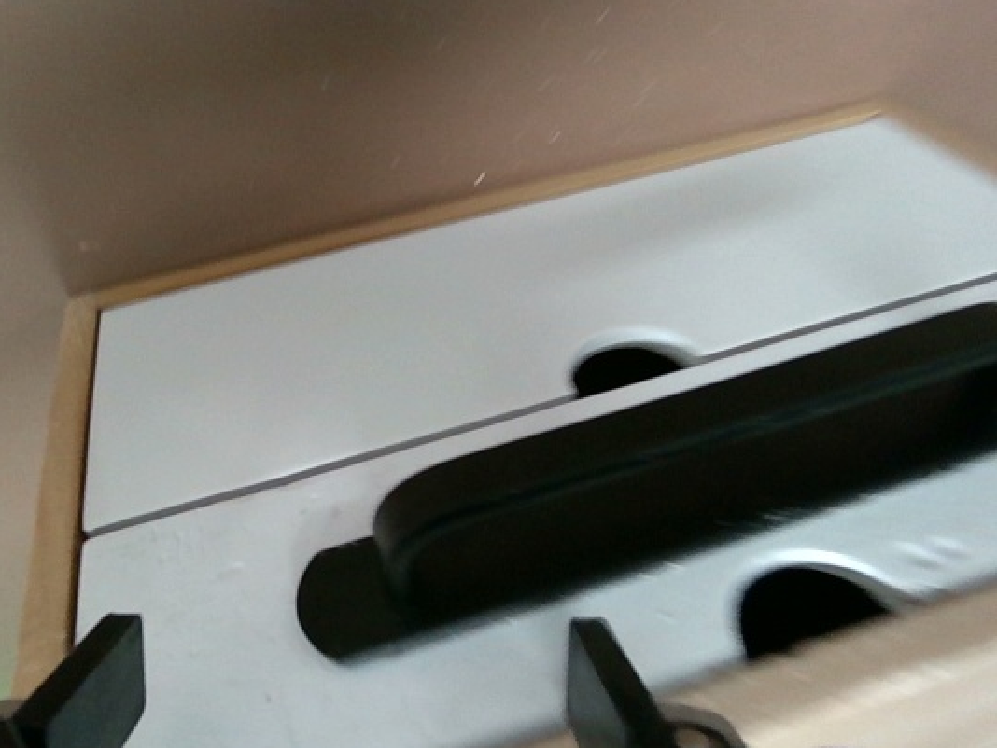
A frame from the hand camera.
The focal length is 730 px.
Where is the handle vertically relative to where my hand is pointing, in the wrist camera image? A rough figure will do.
0.03 meters up.

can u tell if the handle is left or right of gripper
Right.

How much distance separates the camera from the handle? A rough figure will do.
Roughly 0.16 meters.

